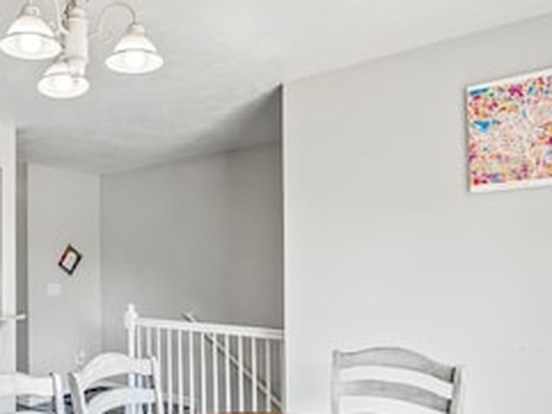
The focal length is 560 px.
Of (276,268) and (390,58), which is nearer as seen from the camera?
(390,58)

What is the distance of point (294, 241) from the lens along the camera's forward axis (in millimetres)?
3444

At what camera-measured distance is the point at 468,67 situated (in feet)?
10.3

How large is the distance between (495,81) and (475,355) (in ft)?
4.18

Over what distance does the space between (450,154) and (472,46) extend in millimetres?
501

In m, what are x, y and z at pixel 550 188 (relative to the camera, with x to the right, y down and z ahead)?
(1.11, -0.05, 2.95)

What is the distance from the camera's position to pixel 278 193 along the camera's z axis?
16.6ft

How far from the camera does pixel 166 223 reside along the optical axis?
5.67 meters

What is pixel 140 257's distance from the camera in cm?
577

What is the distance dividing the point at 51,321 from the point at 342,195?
3.54 metres

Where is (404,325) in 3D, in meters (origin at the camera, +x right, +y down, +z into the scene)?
(0.60, 0.63, 3.13)

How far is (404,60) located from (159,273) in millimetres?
3274

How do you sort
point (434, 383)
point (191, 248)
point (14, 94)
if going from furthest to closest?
point (191, 248) → point (14, 94) → point (434, 383)

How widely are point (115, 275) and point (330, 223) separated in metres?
3.29

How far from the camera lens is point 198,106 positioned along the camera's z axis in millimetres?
3853

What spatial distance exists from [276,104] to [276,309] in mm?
1876

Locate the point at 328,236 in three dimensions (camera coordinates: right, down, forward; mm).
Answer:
(242, 183, 3364)

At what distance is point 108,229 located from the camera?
6.00 metres

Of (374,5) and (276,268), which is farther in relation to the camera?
(276,268)

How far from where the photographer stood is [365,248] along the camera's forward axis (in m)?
3.27

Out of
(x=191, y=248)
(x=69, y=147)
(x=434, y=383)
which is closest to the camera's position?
(x=434, y=383)

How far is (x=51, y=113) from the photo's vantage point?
3682 millimetres

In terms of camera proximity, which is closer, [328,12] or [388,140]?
[328,12]
